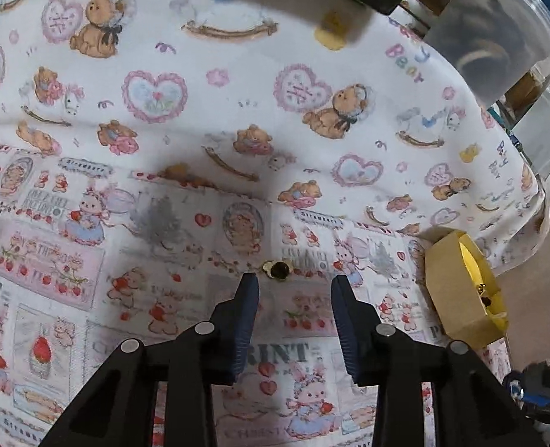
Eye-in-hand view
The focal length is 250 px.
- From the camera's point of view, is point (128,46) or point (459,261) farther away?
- point (459,261)
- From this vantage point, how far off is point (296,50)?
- 9.2 cm
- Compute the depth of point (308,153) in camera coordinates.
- 14.5 cm
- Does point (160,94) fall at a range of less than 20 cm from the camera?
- yes
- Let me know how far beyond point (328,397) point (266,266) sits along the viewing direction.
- 3.7 cm
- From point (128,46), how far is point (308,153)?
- 11.6 cm
